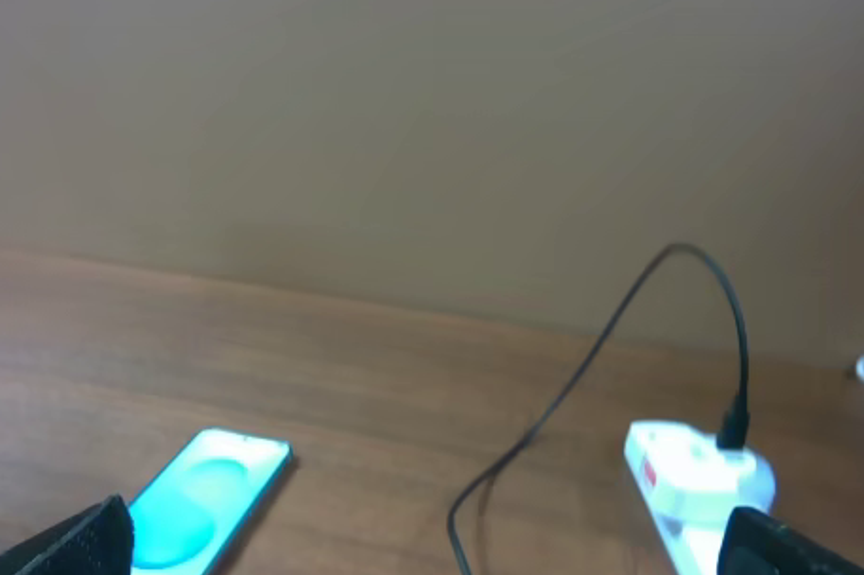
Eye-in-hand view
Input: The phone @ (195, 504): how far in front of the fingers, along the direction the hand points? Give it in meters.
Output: 0.21 meters
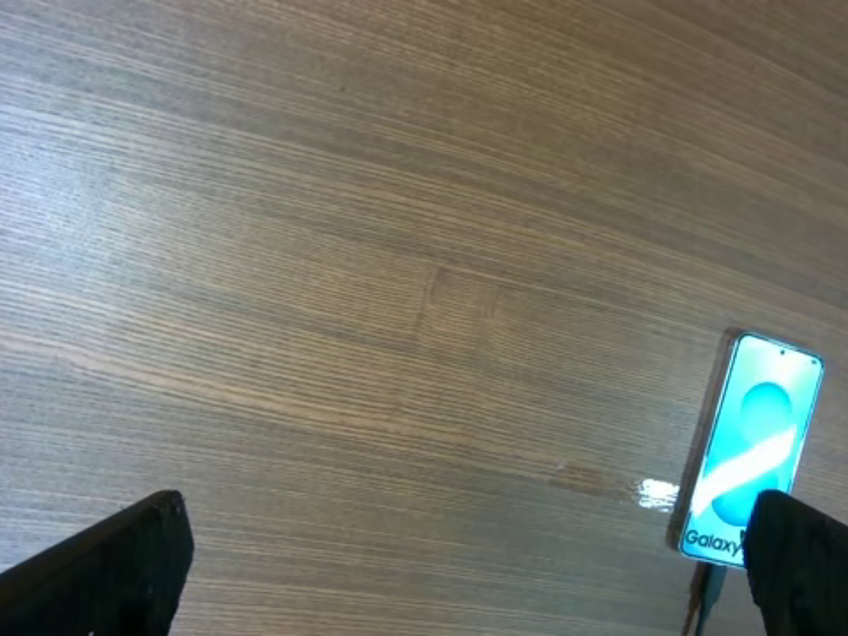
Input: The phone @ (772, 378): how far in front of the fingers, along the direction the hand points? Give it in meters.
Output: 0.24 meters
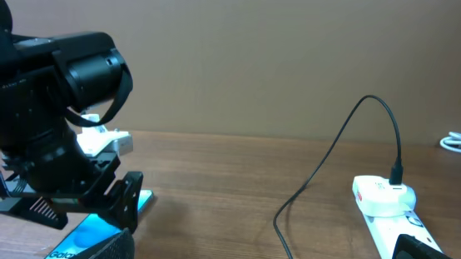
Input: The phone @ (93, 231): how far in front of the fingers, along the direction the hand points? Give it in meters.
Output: 0.20 meters
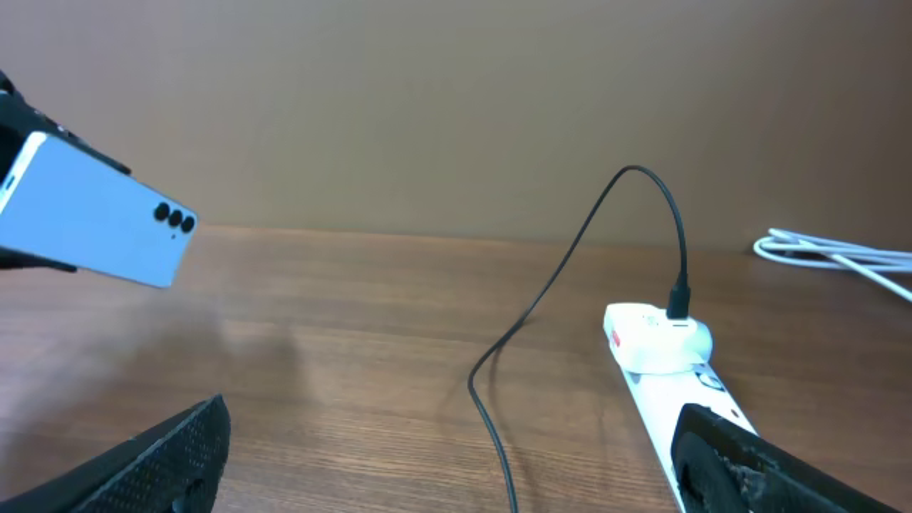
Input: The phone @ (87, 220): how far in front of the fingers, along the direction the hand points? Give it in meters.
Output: 0.20 meters
